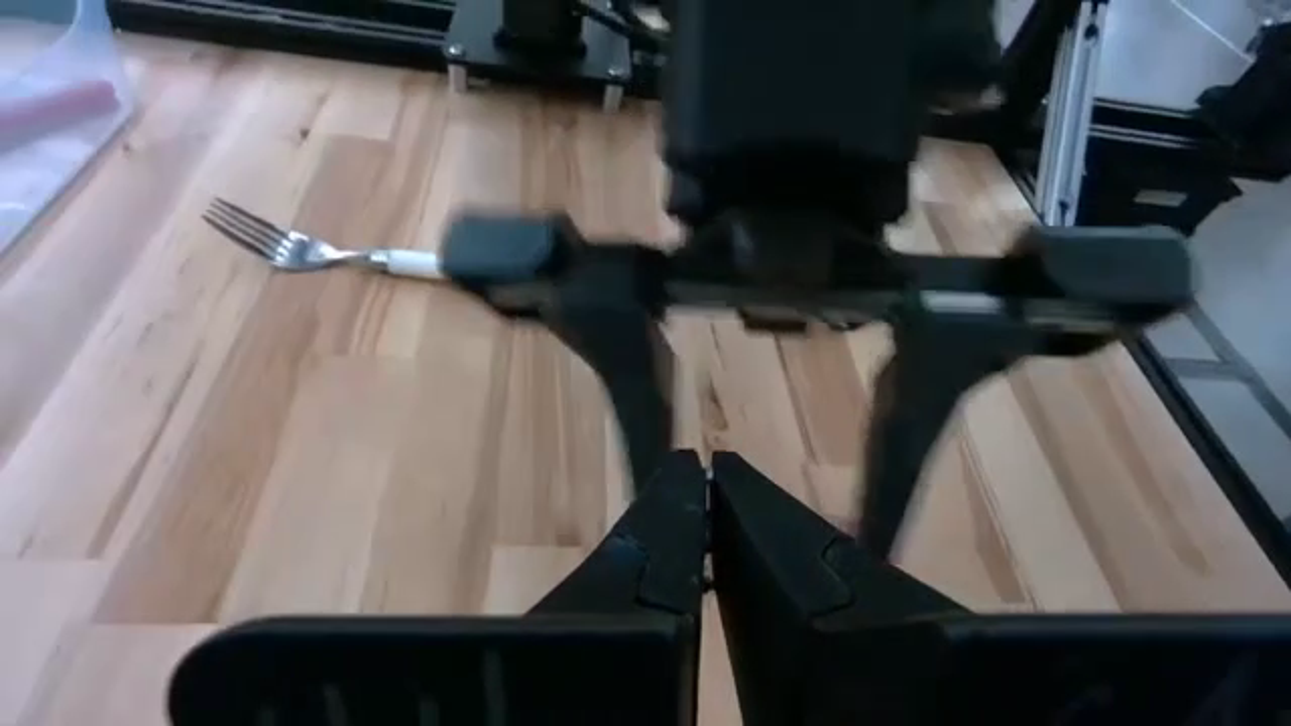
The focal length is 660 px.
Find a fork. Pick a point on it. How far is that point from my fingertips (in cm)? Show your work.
Where the fingertips would meet: at (710, 482), depth ≈ 11.0 cm
Fork: at (297, 253), depth ≈ 32.6 cm
Ahead = object depth - fingertip depth = 32.6 - 11.0 = 21.6 cm
Right of the fingertips ≈ -18.7 cm
Down from the fingertips ≈ -7.7 cm
Total distance = sqrt(ahead^2 + right^2 + down^2) = sqrt(21.6^2 + (-18.7)^2 + (-7.7)^2) = 29.6 cm
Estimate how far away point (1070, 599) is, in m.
0.28
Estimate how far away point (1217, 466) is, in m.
0.34
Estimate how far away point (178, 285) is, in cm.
30.2
